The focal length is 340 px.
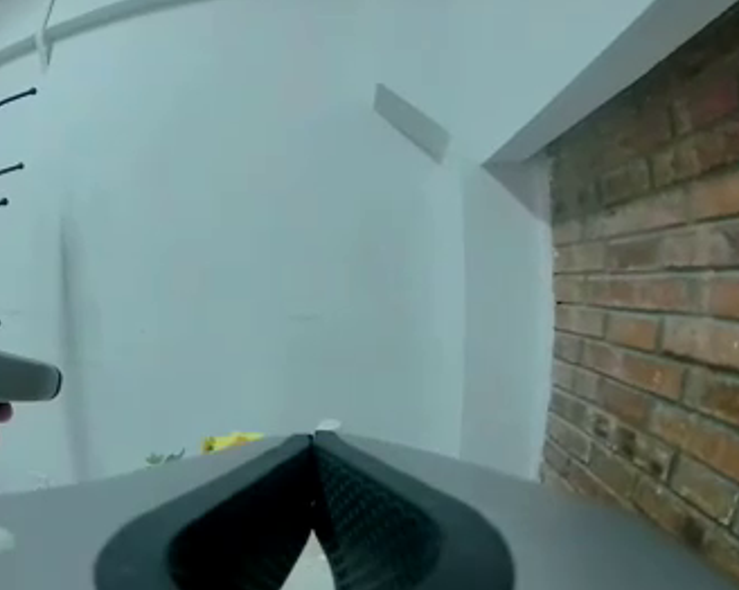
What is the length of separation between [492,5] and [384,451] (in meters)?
0.76

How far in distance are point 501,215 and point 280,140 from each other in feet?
1.98

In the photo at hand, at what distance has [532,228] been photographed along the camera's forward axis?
74.0 centimetres

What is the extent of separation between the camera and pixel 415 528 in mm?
69

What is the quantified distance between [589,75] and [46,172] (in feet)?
4.83

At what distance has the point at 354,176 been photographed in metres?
0.87

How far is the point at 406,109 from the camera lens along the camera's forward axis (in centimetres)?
75.3

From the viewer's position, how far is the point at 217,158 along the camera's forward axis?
84.7cm

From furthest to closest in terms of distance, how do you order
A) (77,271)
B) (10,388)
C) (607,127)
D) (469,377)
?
1. (77,271)
2. (469,377)
3. (607,127)
4. (10,388)

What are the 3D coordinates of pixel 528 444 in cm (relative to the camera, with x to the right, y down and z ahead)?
(37.8, 35.1, 76.0)

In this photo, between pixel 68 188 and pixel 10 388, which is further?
pixel 68 188

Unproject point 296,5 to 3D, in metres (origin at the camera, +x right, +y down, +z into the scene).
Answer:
(-0.198, -0.907, 0.833)

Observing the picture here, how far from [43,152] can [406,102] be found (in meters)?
1.23

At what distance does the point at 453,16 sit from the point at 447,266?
2.099 feet

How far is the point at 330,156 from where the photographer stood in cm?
86.3

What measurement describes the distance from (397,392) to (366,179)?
569 mm

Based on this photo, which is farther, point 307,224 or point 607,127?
point 307,224

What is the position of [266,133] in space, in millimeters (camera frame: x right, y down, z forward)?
(-277, -450, 852)

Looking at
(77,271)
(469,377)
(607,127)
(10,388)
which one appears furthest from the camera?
(77,271)

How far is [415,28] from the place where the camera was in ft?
2.35

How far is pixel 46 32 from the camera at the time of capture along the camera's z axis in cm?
71.4

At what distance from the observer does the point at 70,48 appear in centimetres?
77.8

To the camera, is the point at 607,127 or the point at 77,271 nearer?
the point at 607,127
